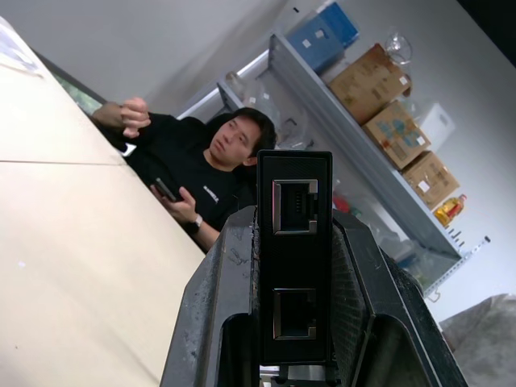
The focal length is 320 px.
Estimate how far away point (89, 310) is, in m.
0.240
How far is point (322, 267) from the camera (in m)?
0.083
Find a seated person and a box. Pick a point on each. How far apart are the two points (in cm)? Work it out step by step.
Seated person: at (214, 172), depth ~ 108.8 cm
Box: at (294, 258), depth ~ 8.3 cm
Offset in the image plane ~ 18.4 cm
Depth offset = 108.8 - 8.3 = 100.5 cm
Straight-line distance = sqrt(offset in the image plane**2 + depth offset**2) = sqrt(18.4**2 + 100.5**2) = 102.2 cm
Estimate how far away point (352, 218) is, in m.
0.086
